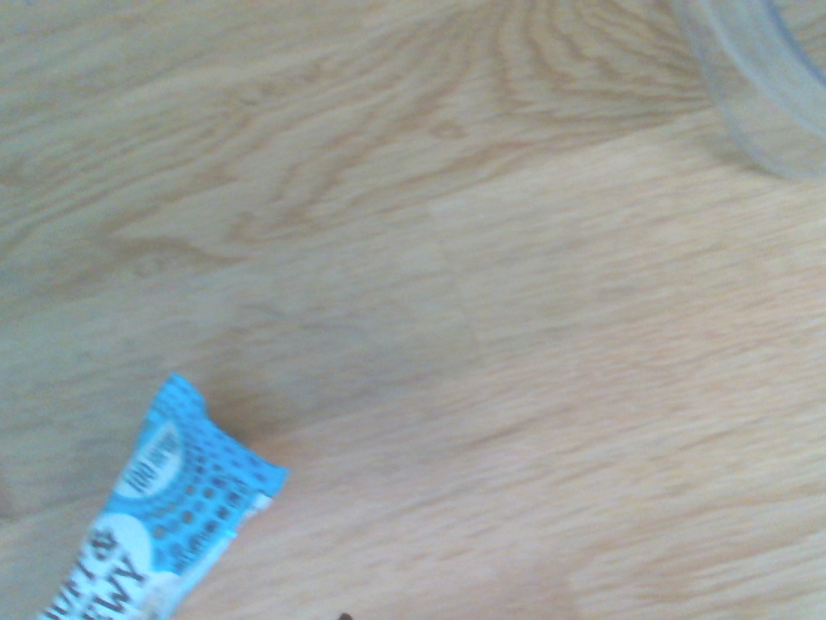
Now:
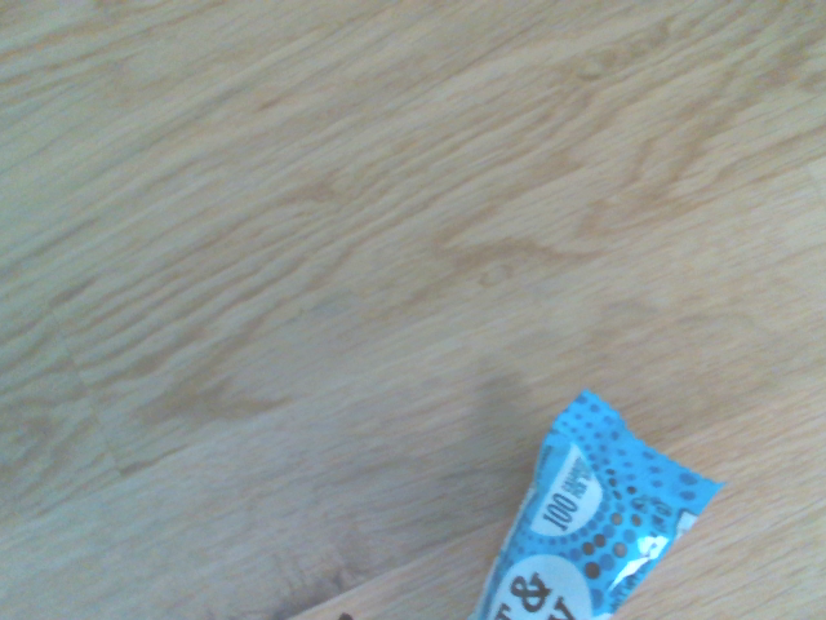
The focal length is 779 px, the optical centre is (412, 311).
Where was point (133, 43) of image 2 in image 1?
out of view
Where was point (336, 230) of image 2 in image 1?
[15, 214]
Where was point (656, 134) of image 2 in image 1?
[302, 160]
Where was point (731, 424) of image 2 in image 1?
[333, 420]
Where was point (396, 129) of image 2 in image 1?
[79, 130]
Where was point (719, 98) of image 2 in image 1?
[362, 134]
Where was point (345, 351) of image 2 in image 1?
[11, 321]
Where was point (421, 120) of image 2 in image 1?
[101, 124]
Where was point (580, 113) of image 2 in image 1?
[239, 133]
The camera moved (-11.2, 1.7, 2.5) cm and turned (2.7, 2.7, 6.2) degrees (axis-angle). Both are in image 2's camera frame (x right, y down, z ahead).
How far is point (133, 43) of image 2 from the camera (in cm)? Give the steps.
In image 1: out of view, so can't triangulate
Depth by eye ~ 21.3 cm
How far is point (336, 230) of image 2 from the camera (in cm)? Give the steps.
In image 1: (15, 214)
Lens distortion: small
Without the rotation = (15, 214) rotated by (-2.7, -2.7, -6.2) degrees = (-37, 295)
Parallax in x = -37 - 336 = -373 px
Pixels from centre = -37 - 412 = -449 px
Depth = (focal length * move right - pixels from centre * move ahead) / parallax = (779 * (-11.2) - (-449) * 2.5) / (-373) = (-8724.8 - (-1122.5)) / (-373) = -7602.3 / (-373) = 20.4 cm
